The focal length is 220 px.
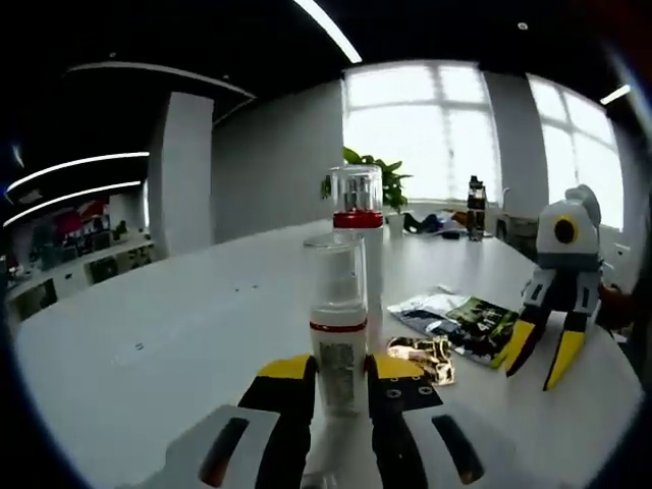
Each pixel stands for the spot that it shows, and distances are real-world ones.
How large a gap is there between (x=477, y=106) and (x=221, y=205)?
3849mm

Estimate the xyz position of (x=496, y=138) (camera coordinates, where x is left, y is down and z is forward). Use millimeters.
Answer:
(-1666, -1240, 1527)

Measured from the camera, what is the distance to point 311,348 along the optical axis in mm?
203

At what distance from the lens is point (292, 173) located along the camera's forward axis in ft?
8.338

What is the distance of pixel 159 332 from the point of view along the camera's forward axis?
0.206m

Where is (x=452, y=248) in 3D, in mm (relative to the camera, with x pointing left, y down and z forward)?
(-360, -28, 601)

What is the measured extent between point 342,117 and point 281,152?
3.000ft

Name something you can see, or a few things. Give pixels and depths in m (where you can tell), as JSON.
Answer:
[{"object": "small white bottle", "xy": [338, 306], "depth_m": 0.092}, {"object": "potted plant", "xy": [393, 187], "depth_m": 0.843}, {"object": "white table", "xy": [153, 346]}, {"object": "taller white bottle", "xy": [359, 230]}]

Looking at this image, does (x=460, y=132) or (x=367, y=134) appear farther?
(x=367, y=134)

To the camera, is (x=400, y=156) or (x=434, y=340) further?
(x=400, y=156)

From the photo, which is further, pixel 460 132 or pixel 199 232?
pixel 199 232

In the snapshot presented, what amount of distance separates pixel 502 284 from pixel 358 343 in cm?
36.1

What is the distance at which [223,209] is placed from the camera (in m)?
3.122

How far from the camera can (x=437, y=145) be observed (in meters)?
1.884

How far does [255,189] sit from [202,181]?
31.20 inches

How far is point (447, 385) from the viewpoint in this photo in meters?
0.136

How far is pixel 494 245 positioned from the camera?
2.057 ft

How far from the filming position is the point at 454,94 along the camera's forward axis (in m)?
1.598
